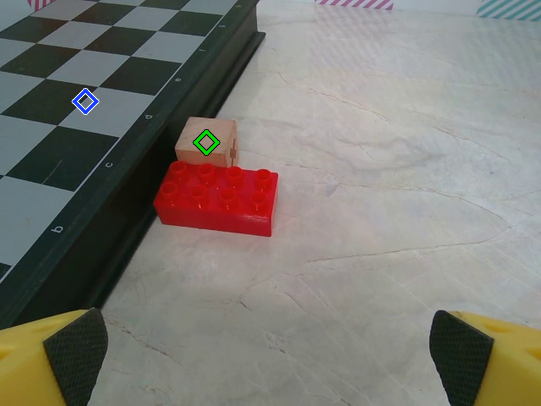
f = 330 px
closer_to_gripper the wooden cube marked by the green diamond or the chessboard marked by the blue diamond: wooden cube
